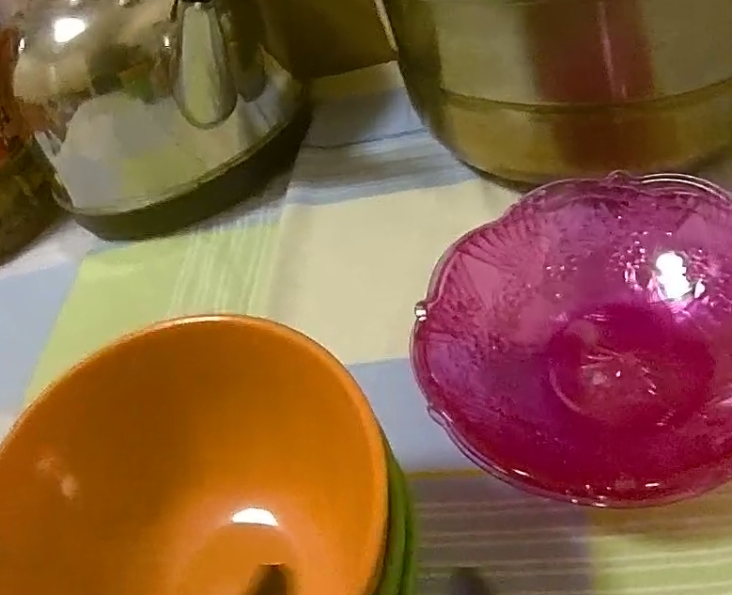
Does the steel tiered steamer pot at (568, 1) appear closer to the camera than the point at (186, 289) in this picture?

yes

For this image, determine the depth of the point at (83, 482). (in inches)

7.8 in, roughly.

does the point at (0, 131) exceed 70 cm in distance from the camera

no

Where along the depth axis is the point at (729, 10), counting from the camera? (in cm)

Maybe 32.2 cm.

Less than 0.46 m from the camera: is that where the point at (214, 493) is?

yes

